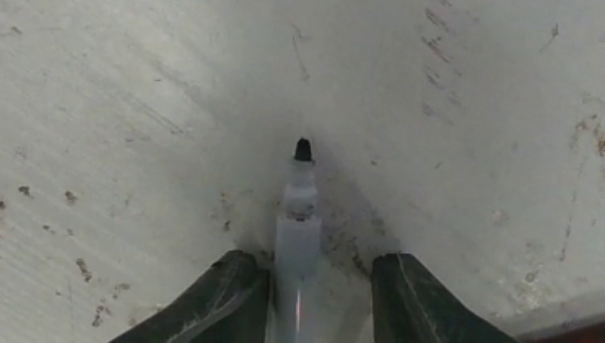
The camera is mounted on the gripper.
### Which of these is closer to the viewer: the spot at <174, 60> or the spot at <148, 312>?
spot at <174, 60>

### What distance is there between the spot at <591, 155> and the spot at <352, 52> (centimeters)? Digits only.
5.2

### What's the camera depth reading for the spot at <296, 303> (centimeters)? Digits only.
14.7

